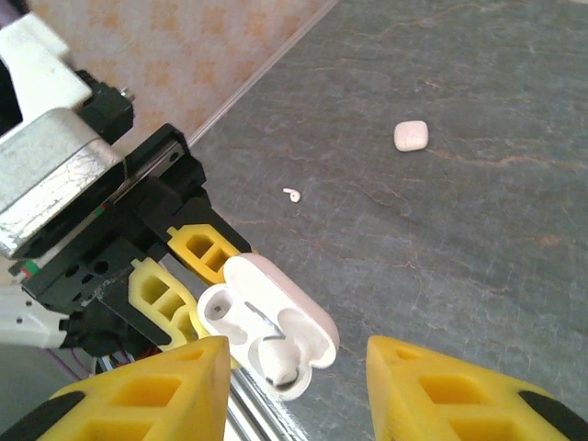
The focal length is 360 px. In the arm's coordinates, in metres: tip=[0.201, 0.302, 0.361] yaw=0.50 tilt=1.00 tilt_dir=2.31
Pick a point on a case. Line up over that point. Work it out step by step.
Case: pixel (276, 312)
Going straight down, the gripper lands at: (409, 397)
Offset right in the image ~ -0.027 m
Offset up in the image ~ 0.024 m
Image right, in the arm's axes = (cos(yaw), sin(yaw)) = (cos(0.50), sin(0.50)) = (0.878, 0.479)
Image up, in the arm's axes = (-sin(yaw), cos(yaw)) = (-0.479, 0.878)
Move = offset right * image right + offset up * image up = -0.027 * (0.878, 0.479) + 0.024 * (-0.479, 0.878) = (-0.035, 0.008) m
Goal = tip + move = (0.201, 0.302) + (-0.035, 0.008) = (0.166, 0.310) m
Distance to move = sqrt((-0.035)**2 + 0.008**2) = 0.036 m
Lined up already (within 0.02 m)? 0.036 >= 0.02, so no
